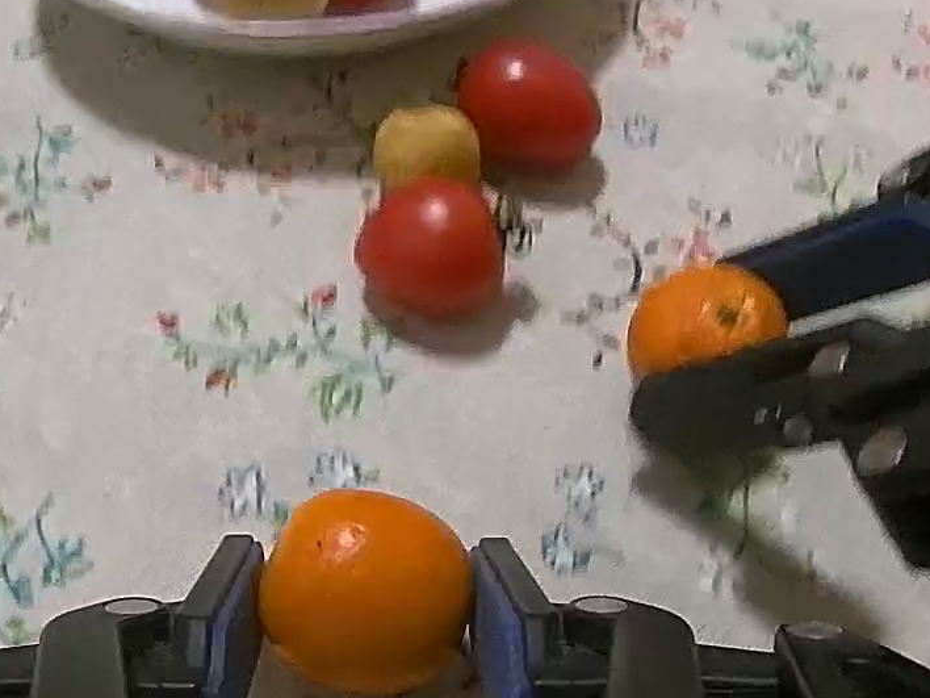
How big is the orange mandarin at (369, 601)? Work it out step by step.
Real size ~ 3.3 cm
Opposite edges: (284, 527), (450, 671)
Size in pixels = sqrt((450 - 284)**2 + (671 - 527)**2) = 220 px
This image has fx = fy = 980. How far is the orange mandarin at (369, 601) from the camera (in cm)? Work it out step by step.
Distance from the camera = focal length * real size / size in pixels = 980 * 3.3 / 220 = 14.7 cm
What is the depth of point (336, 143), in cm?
24.1
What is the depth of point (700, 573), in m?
0.176
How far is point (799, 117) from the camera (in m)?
0.248
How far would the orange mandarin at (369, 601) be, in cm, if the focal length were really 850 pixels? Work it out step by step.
Distance from the camera = focal length * real size / size in pixels = 850 * 3.3 / 220 = 12.8 cm
